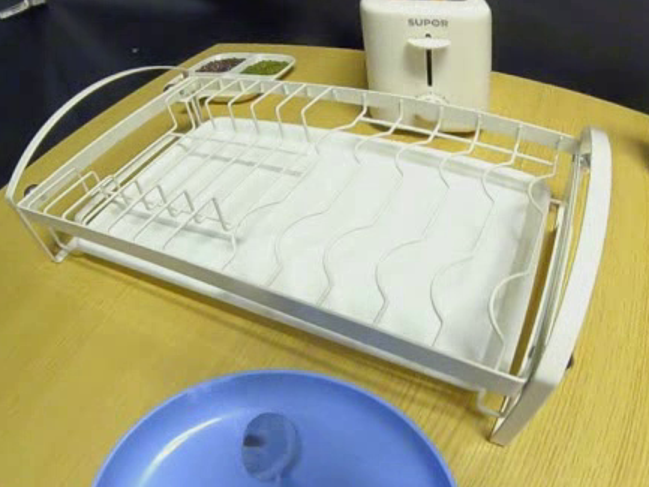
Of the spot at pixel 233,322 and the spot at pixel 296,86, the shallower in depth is the spot at pixel 233,322.
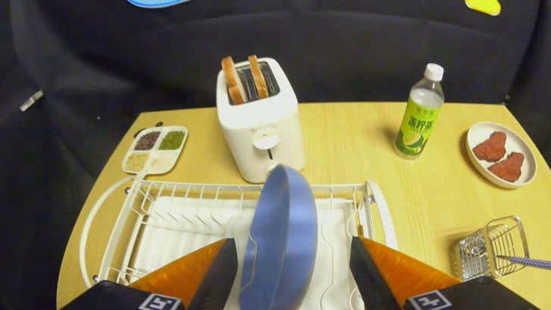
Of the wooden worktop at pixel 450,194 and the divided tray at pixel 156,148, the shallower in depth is the wooden worktop.
